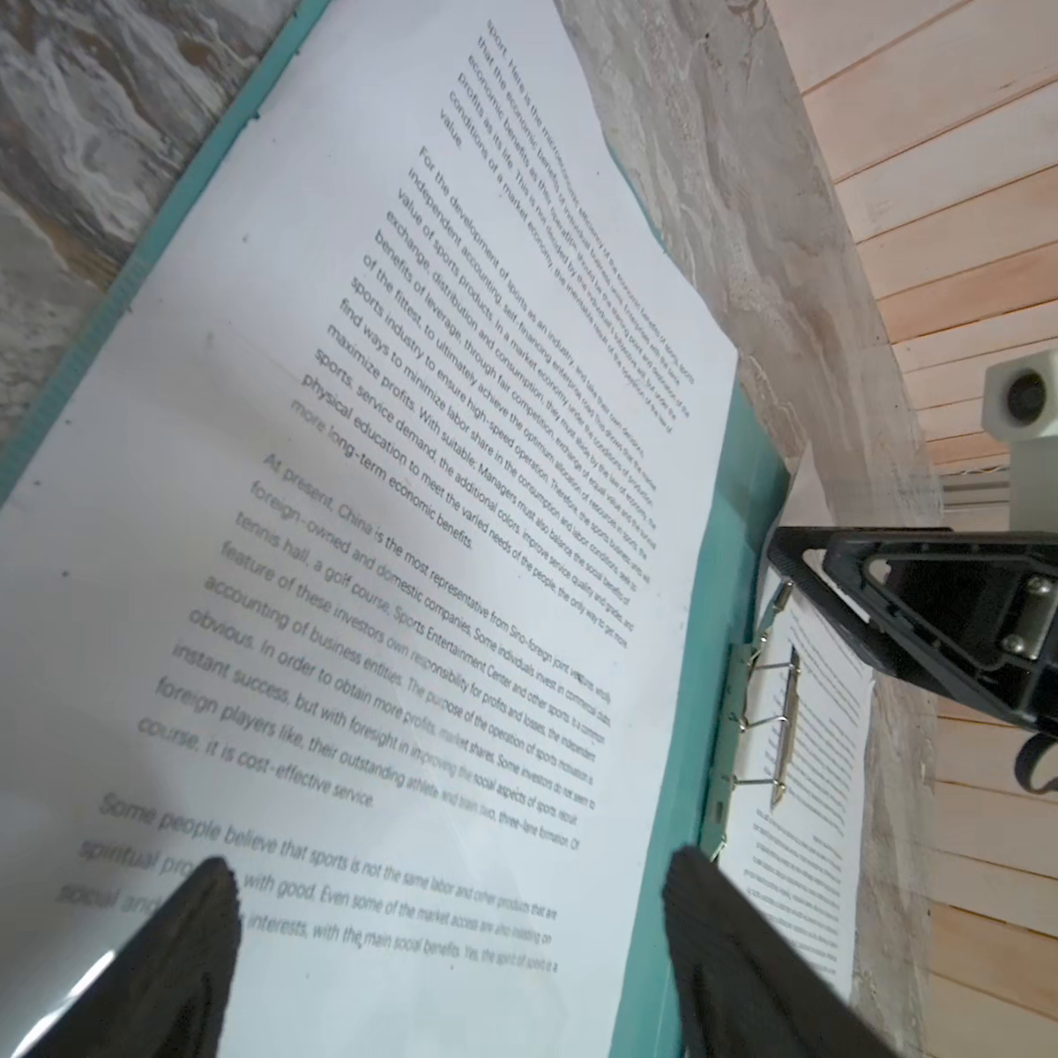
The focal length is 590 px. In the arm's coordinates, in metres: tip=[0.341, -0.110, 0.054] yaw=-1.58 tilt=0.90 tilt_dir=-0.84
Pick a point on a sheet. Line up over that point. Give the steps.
Sheet: pixel (305, 637)
Going straight down, the gripper lands at: (311, 818)
Gap right in the picture ≈ -0.002 m
Gap up in the picture ≈ 0.035 m
Picture right, in the arm's axes = (cos(yaw), sin(yaw)) = (cos(-1.58), sin(-1.58)) = (-0.009, -1.000)
Picture up, in the arm's axes = (-sin(yaw), cos(yaw)) = (1.000, -0.009)
Move = gap right × picture right + gap up × picture up = -0.002 × (-0.009, -1.000) + 0.035 × (1.000, -0.009) = (0.035, 0.002) m
Goal = tip + move = (0.341, -0.110) + (0.035, 0.002) = (0.376, -0.108) m
Distance to move = √(0.035² + 0.002²) = 0.035 m
Lined up before moving (within 0.02 m)? 0.035 ≥ 0.02, so no
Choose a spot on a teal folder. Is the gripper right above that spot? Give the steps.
Teal folder: pixel (752, 482)
Going straight down, the gripper lands at: (311, 818)
Gap right in the picture ≈ 0.236 m
Gap up in the picture ≈ 0.095 m
Picture right, in the arm's axes = (cos(yaw), sin(yaw)) = (cos(-1.58), sin(-1.58)) = (-0.009, -1.000)
Picture up, in the arm's axes = (-sin(yaw), cos(yaw)) = (1.000, -0.009)
Move = gap right × picture right + gap up × picture up = 0.236 × (-0.009, -1.000) + 0.095 × (1.000, -0.009) = (0.093, -0.237) m
Goal = tip + move = (0.341, -0.110) + (0.093, -0.237) = (0.434, -0.347) m
Distance to move = √(0.093² + (-0.237)²) = 0.255 m
Lined up (within 0.02 m)? 0.255 ≥ 0.02, so no
